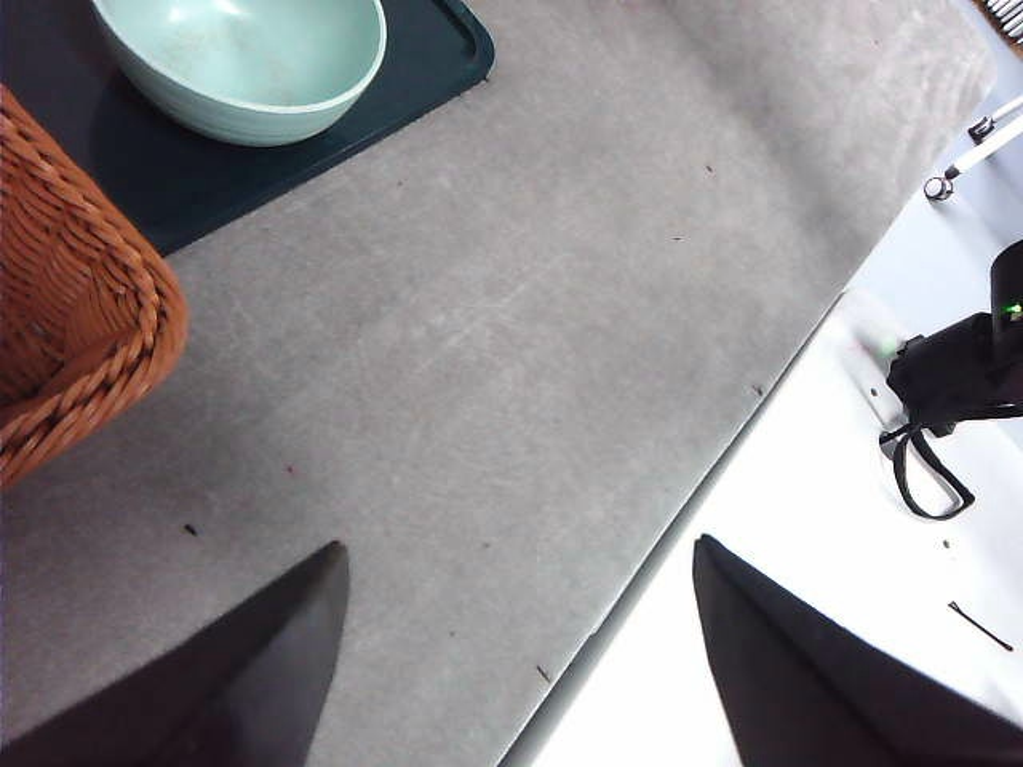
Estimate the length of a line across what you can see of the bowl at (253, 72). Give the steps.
True size: about 9.9 cm
Edge pixels: (125, 73), (374, 73)
Size in the image = 374 - 125 = 249 px
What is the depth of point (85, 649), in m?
0.250
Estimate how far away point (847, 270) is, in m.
0.528
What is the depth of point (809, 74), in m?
0.602
